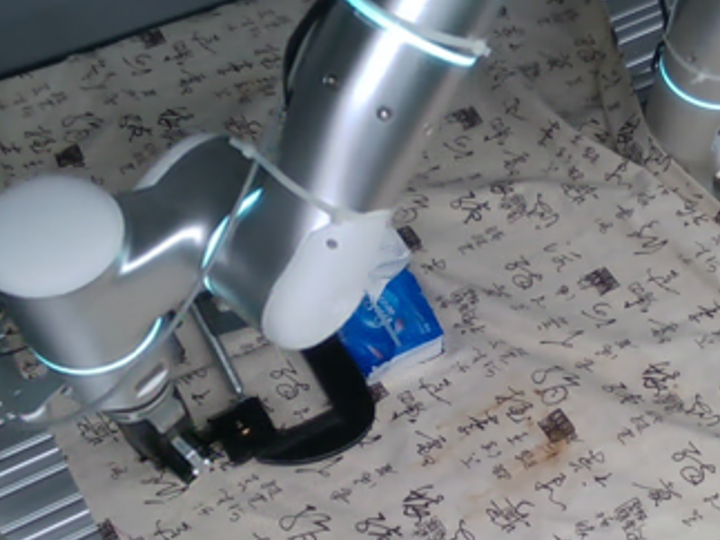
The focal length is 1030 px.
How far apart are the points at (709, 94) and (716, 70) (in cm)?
3.6
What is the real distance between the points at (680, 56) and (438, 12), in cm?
52.6
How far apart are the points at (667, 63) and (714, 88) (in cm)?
6.1
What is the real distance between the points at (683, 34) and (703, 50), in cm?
2.8
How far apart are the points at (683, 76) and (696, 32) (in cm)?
6.2
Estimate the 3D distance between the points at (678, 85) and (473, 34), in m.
0.522
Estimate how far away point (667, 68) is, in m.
1.106
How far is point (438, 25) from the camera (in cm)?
62.1
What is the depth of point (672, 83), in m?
1.108
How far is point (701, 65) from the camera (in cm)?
105.7
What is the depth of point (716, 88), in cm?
107.3
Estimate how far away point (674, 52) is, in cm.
108.0
